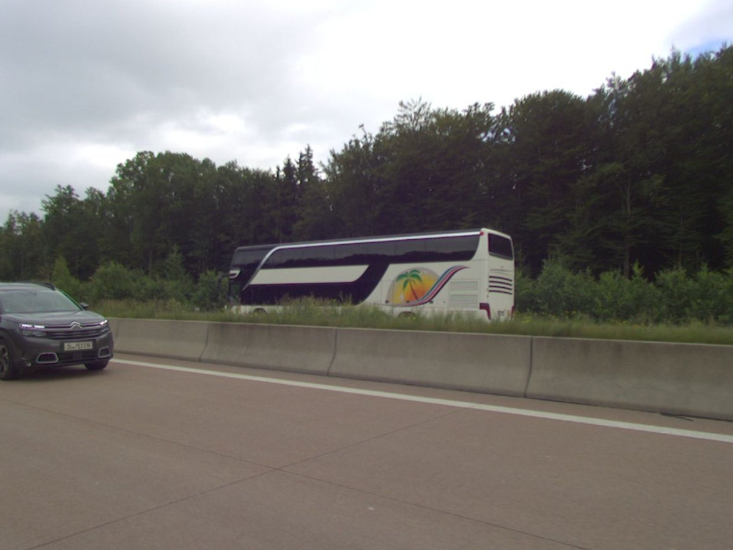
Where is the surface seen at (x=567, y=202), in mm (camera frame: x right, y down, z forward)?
(21212, -7532, 67533)

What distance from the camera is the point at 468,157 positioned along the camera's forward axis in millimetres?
70789

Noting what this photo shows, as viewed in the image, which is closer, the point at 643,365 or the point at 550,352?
the point at 643,365

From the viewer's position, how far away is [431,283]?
75.8 feet

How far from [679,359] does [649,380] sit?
408 millimetres

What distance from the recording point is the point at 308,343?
11081mm

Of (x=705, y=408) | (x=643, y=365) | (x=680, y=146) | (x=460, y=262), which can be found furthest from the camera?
(x=680, y=146)

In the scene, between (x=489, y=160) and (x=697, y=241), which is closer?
(x=697, y=241)

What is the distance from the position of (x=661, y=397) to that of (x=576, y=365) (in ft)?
3.54

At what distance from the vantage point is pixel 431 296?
2305 centimetres

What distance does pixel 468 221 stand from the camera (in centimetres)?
6988

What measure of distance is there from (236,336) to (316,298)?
6.20ft

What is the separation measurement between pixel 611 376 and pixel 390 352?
335 centimetres

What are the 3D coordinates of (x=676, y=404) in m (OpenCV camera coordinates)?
(3.56, 1.45, 7.40)

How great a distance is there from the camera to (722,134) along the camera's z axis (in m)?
57.7

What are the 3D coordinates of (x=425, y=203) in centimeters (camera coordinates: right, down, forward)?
(690, -814, 7370)

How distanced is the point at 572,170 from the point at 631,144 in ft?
25.6

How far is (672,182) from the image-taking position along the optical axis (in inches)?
2465

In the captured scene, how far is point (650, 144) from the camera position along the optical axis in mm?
59010

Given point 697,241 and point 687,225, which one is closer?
point 687,225

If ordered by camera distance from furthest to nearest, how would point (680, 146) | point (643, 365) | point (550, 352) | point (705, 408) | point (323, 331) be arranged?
point (680, 146)
point (323, 331)
point (550, 352)
point (643, 365)
point (705, 408)

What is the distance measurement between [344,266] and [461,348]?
54.6 ft

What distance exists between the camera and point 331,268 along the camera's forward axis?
2594 cm
